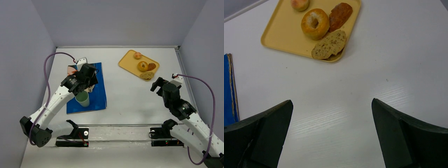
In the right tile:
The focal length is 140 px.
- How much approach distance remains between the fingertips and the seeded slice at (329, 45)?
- 22.7 centimetres or so.
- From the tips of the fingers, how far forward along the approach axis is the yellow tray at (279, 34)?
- About 34.5 centimetres, forward only.
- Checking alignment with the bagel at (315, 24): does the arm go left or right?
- Looks like left.
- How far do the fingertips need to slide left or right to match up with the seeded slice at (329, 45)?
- About 1.3 centimetres to the left.
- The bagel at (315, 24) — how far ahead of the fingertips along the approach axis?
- The bagel at (315, 24): 31.1 centimetres.
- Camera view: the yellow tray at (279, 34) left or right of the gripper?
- Left, I think.
